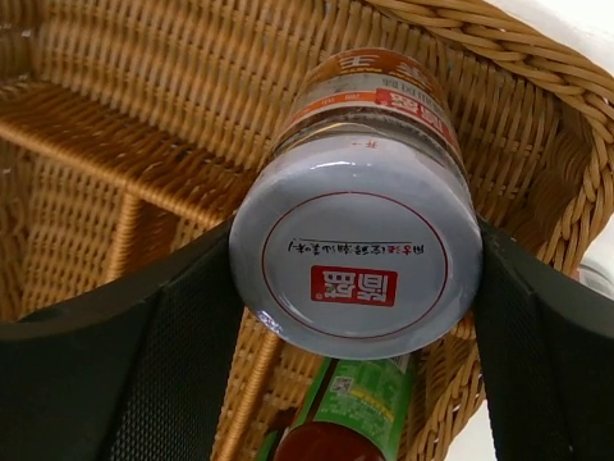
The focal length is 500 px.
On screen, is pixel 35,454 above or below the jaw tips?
below
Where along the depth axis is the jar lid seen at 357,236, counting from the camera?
around 11 centimetres
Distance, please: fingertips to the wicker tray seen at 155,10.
around 17 centimetres
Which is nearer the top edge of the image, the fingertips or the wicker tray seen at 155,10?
the wicker tray seen at 155,10
